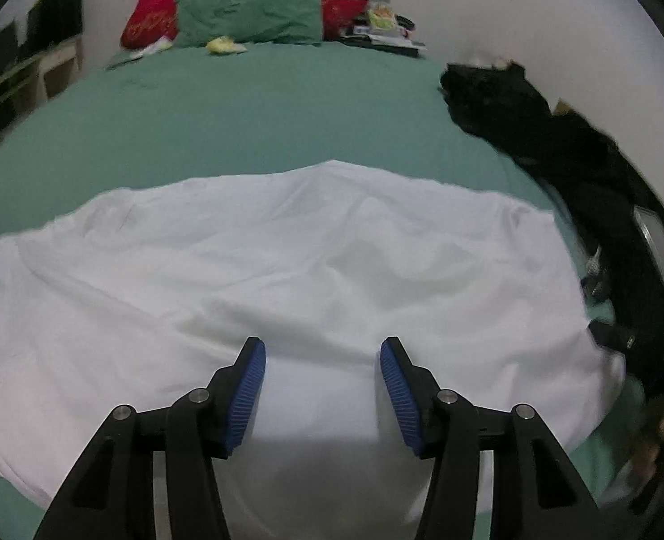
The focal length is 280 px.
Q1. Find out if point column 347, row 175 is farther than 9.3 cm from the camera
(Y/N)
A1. Y

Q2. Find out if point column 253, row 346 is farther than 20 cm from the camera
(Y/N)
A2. N

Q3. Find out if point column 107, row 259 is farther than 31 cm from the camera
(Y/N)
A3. N

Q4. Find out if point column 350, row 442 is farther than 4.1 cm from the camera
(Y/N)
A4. Y

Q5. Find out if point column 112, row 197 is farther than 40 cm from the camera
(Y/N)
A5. N

